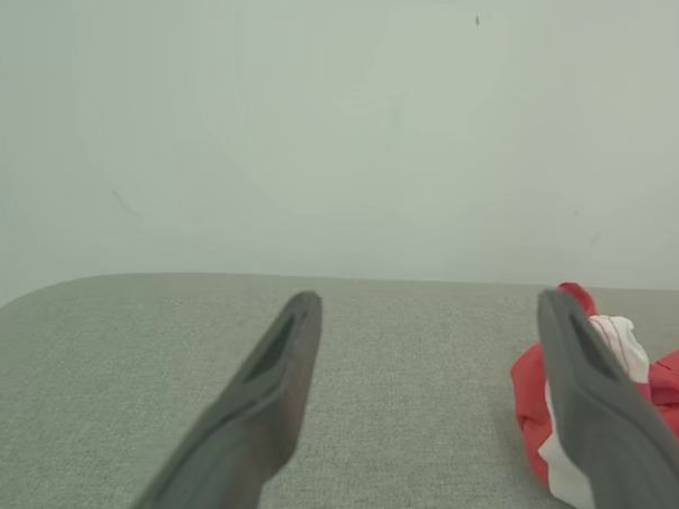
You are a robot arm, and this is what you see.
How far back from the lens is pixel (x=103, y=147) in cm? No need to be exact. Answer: roughly 68 centimeters
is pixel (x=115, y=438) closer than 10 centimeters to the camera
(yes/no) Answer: no
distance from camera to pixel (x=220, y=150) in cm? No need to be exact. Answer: roughly 67 centimeters
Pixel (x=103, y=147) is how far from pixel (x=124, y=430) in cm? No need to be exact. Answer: roughly 45 centimeters
